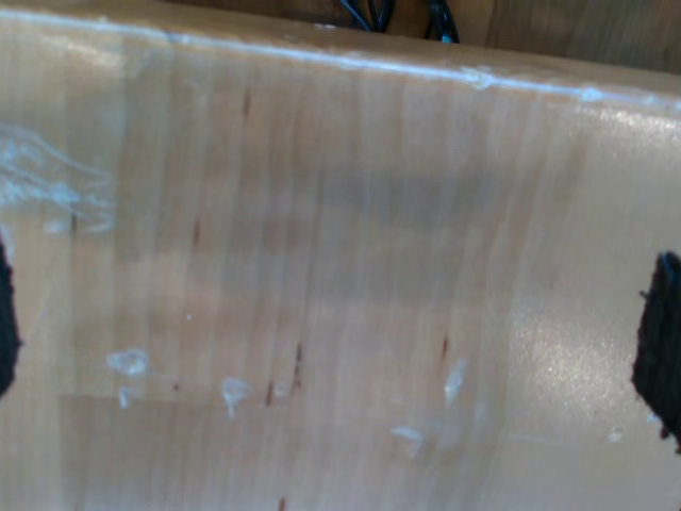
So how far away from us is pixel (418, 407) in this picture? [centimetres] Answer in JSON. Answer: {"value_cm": 11.9}
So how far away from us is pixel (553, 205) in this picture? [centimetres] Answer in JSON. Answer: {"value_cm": 10.6}
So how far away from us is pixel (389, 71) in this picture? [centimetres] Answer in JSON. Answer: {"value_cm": 9.7}
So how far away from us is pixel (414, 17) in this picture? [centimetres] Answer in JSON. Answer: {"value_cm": 65.1}
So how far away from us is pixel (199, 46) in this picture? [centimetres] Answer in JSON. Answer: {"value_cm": 9.4}
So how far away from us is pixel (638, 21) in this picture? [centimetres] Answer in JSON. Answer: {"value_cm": 67.1}
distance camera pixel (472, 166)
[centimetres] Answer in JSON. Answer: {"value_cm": 10.2}
